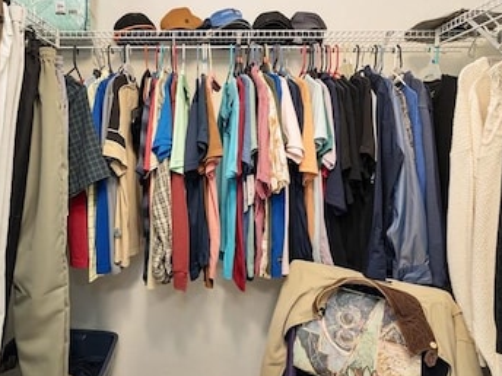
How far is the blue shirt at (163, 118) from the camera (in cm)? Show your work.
Endpoints: (170, 73), (159, 162)
Physical span ≈ 34.7 cm
Span in pixels = √((170 − 159)² + (162 − 73)²) = 90 px
Focal length ≈ 380 px
Depth = focal length × physical span / span in pixels = 380 × 34.7 / 90 = 146.5 cm
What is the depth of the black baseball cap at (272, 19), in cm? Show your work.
Endpoints: (253, 21), (291, 21)
Physical span ≈ 16.3 cm
Span in pixels = 291 − 253 = 38 px
Depth = focal length × physical span / span in pixels = 380 × 16.3 / 38 = 163.0 cm
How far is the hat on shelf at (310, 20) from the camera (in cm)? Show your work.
Endpoints: (290, 22), (324, 22)
Physical span ≈ 15.1 cm
Span in pixels = 324 − 290 = 34 px
Depth = focal length × physical span / span in pixels = 380 × 15.1 / 34 = 168.8 cm
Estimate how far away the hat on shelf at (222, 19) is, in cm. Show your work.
Endpoints: (200, 26), (249, 25)
Physical span ≈ 21.4 cm
Span in pixels = √((249 − 200)² + (26 − 25)²) = 49 px
Depth = focal length × physical span / span in pixels = 380 × 21.4 / 49 = 166.0 cm
